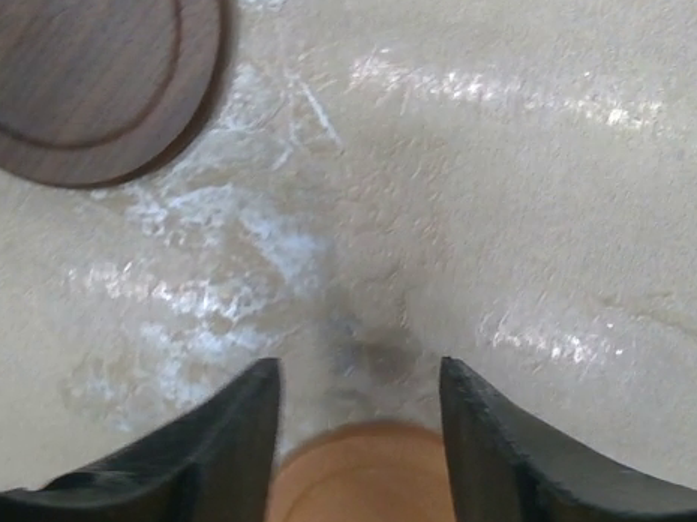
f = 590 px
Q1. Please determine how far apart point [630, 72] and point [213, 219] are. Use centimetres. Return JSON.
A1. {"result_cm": 12.2}

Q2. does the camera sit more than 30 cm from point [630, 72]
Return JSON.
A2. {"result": false}

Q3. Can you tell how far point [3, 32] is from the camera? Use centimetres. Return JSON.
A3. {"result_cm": 16.3}

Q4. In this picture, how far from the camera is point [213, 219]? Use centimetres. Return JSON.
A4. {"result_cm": 17.4}

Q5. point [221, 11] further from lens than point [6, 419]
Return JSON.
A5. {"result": false}

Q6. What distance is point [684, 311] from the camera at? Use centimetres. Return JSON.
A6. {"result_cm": 17.0}

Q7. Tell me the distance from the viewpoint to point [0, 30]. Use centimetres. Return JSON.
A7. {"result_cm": 16.3}

